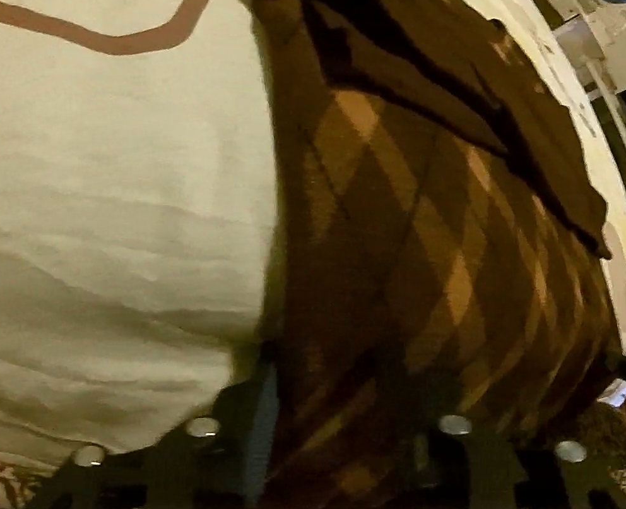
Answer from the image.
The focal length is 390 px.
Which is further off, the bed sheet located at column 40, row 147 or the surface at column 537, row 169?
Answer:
That's the surface at column 537, row 169.
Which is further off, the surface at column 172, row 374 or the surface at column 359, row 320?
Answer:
That's the surface at column 359, row 320.
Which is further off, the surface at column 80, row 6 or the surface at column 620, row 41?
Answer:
That's the surface at column 620, row 41.
